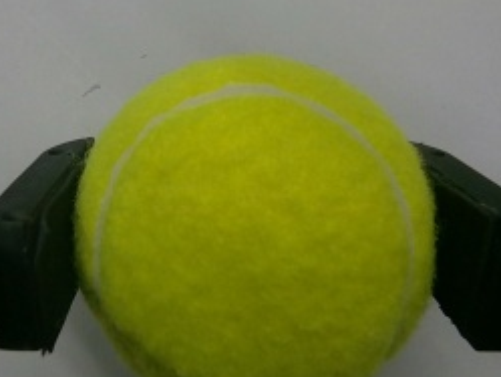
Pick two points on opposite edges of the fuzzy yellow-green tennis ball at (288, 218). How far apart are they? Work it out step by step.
Real size ~ 5.7 cm
Endpoints: (77, 218), (431, 218)
Size in pixels = 431 - 77 = 354 px
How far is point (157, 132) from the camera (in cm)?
6.4
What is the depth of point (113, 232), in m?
0.065
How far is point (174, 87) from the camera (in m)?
0.073
